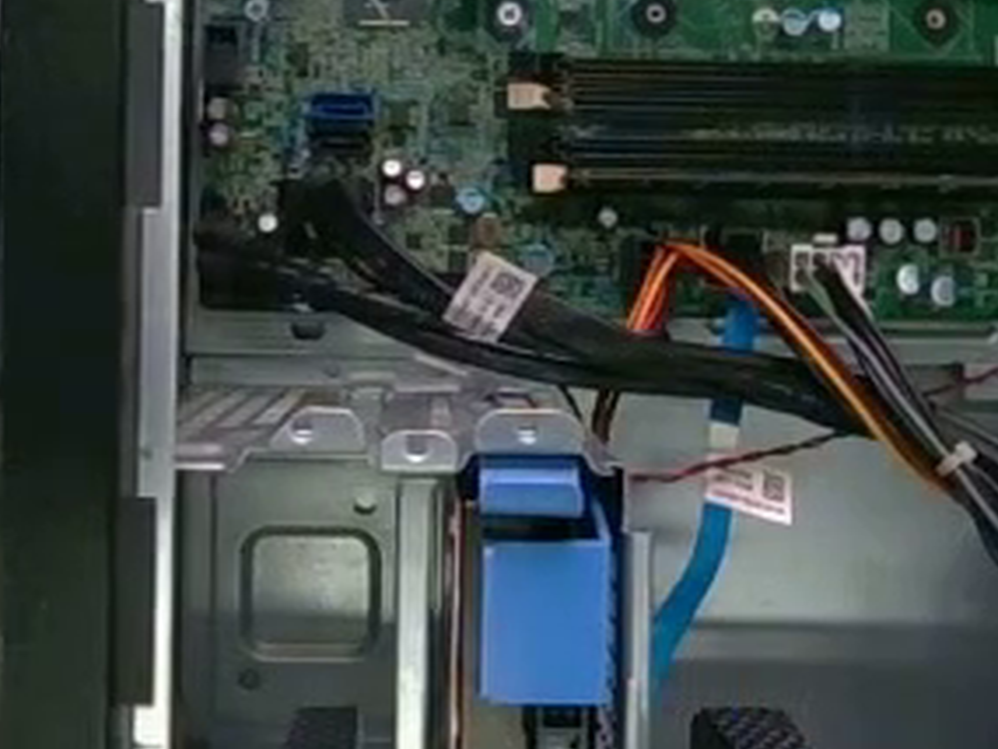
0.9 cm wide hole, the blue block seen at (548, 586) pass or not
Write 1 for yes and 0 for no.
0
